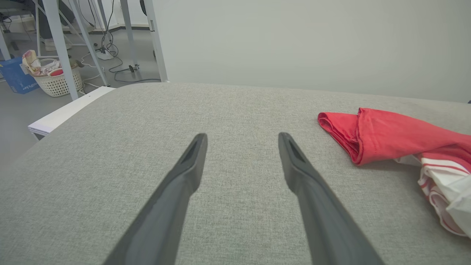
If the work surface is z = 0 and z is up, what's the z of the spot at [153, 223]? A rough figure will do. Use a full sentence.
The spot at [153, 223] is 12 cm above the work surface.
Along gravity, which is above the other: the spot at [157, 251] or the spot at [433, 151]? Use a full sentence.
Of the spot at [157, 251] and the spot at [433, 151], the spot at [157, 251] is higher.
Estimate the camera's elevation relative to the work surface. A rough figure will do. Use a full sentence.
The lens's height over the work surface is 18 cm.
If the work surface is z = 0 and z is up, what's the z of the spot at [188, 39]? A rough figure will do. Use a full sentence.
Measured up from the work surface, the spot at [188, 39] is at 3 cm.
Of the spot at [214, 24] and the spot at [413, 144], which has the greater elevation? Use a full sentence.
The one that's higher is the spot at [214, 24].
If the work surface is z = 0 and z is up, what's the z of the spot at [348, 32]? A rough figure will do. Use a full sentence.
The spot at [348, 32] is 7 cm above the work surface.
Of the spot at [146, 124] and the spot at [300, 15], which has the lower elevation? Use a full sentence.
Of the spot at [146, 124] and the spot at [300, 15], the spot at [146, 124] is lower.
